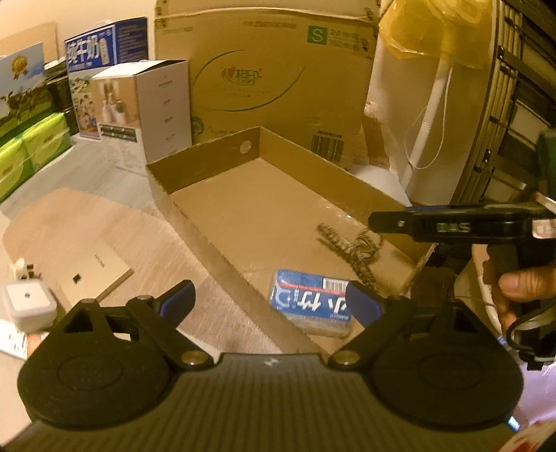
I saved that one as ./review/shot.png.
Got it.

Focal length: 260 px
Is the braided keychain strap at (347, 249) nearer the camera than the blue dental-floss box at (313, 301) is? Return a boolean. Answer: False
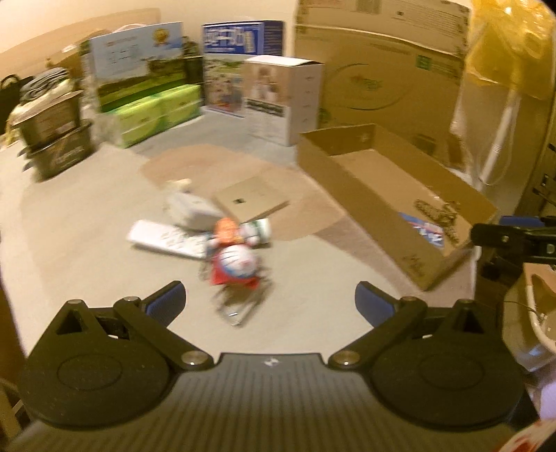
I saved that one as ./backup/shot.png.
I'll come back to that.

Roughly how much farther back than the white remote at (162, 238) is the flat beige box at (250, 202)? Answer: 7.4 centimetres
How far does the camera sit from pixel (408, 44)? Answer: 37.7 centimetres
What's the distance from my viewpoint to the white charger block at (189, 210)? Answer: 30.6 centimetres
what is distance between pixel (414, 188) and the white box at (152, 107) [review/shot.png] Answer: 106.1 centimetres
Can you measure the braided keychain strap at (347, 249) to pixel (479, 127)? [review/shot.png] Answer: 75.5 centimetres
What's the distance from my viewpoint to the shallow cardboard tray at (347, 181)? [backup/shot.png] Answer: 36.4 centimetres
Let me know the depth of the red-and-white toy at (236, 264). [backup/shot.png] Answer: 24.4 centimetres
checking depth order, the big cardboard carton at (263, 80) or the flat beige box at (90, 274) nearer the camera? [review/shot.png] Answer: The flat beige box
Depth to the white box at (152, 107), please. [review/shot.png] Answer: 35.6 centimetres
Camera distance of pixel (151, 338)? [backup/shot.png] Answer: 6.6 centimetres
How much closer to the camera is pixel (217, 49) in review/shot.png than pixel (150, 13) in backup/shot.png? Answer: 91.2 centimetres
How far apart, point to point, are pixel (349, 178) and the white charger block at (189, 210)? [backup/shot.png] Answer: 22.5 centimetres
